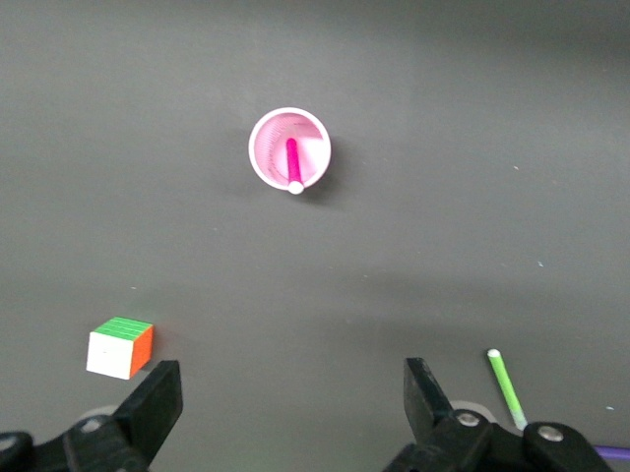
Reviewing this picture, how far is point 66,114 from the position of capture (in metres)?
0.527

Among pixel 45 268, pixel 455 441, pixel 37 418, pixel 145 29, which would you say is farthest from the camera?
pixel 37 418

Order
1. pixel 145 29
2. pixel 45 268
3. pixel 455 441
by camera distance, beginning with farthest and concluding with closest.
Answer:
pixel 45 268
pixel 145 29
pixel 455 441

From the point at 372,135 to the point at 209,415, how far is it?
1.607ft

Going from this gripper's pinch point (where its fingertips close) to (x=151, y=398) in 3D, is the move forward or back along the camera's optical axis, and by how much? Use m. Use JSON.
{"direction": "back", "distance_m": 0.041}

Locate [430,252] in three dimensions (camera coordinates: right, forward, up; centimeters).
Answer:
(15.6, 52.7, -1.7)

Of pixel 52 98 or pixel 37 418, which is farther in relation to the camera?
pixel 37 418

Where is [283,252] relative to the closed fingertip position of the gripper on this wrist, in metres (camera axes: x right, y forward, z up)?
(-0.038, 0.377, 0.045)

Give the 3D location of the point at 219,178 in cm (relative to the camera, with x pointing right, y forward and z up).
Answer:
(-13.7, 52.9, 8.6)

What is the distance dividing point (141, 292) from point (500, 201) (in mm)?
528

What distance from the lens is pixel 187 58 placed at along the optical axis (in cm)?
50.3

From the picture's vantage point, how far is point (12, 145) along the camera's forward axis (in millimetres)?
540

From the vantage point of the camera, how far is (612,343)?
53.2cm

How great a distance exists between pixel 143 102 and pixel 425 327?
1.653 feet

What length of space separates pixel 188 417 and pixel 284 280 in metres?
0.277

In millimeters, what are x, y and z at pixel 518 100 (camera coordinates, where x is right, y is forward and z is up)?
(256, 485, 179)

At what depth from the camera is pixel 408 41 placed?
482 mm

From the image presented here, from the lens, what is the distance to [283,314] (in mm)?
558

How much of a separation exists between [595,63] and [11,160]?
79.7 centimetres

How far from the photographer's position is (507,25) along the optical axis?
470mm

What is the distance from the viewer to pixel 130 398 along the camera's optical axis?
0.396 ft

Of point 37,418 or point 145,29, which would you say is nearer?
point 145,29

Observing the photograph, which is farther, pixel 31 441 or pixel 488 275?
pixel 488 275

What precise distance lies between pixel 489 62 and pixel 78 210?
1.967 feet

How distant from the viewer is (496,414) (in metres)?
0.562

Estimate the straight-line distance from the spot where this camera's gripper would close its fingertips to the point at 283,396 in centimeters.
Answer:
45.5

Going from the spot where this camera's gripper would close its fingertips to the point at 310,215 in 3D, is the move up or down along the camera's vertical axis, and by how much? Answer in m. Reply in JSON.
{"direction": "up", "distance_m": 0.096}
